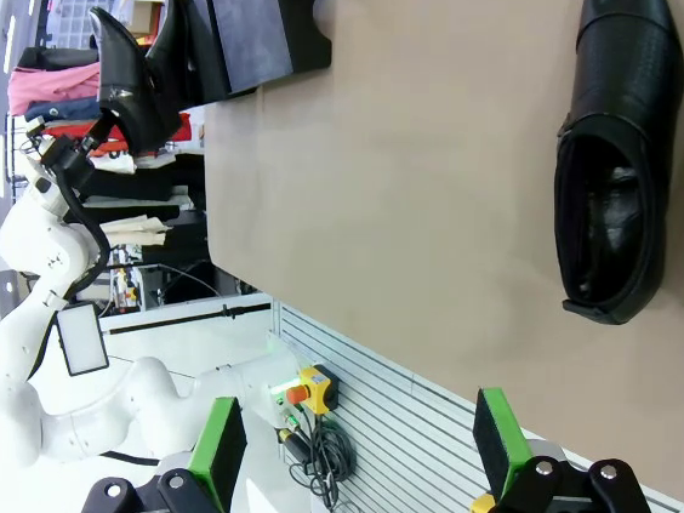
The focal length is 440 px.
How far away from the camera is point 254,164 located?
80.1cm

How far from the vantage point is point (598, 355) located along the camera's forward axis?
0.32 metres

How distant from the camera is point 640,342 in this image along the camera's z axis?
0.28m

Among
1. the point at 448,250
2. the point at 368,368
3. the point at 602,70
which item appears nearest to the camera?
the point at 602,70

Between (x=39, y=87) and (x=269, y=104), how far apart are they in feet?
5.05

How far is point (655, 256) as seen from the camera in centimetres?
21.9

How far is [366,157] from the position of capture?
0.54 m

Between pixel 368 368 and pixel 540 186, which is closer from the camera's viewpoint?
pixel 540 186

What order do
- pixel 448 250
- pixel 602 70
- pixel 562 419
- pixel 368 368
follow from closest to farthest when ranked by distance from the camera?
pixel 602 70 < pixel 562 419 < pixel 448 250 < pixel 368 368

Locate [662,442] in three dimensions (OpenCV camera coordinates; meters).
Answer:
(0.258, 0.146, 0.264)

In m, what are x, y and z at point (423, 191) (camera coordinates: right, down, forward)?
(0.087, -0.071, 0.464)

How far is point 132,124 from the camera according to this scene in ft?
2.04

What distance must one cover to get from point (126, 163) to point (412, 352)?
5.698ft

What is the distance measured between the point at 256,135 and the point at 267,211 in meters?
0.14

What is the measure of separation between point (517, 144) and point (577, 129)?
14.8 cm

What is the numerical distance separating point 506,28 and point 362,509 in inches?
37.98

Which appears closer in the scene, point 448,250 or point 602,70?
point 602,70

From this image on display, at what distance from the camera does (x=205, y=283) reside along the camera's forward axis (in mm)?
3496

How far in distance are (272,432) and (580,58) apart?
1188 millimetres

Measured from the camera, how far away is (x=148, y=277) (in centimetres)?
330.1

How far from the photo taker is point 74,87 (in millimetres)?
1606

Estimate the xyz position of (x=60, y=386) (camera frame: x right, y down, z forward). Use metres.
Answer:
(-0.803, 0.358, 1.033)
